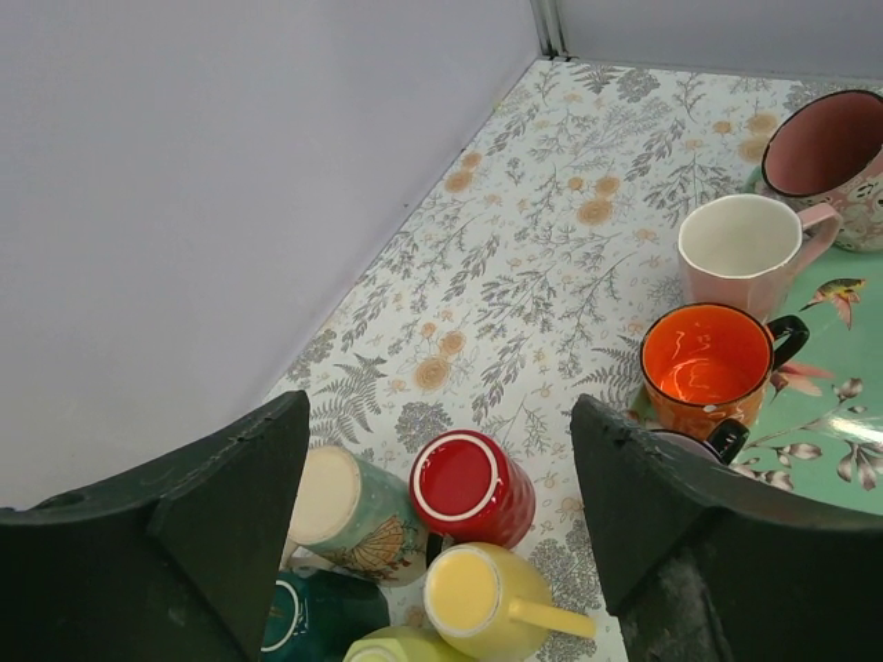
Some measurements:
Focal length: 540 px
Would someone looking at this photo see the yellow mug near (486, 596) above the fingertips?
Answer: no
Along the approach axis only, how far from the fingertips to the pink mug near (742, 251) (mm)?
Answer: 253 mm
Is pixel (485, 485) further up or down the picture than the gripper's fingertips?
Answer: down
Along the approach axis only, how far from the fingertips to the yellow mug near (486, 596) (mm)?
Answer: 15 mm
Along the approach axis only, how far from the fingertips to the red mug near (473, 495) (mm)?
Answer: 89 mm
